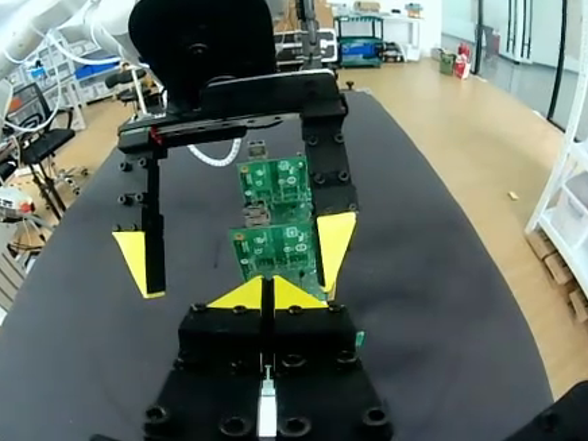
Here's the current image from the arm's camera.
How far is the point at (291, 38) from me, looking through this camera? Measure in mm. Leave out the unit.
2425
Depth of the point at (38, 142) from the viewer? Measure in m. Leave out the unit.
1.392
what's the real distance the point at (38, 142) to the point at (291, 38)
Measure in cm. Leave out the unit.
250.5
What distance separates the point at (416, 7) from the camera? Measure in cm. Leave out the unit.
299.5
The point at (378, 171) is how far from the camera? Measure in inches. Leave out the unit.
17.8
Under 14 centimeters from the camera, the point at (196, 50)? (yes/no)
yes
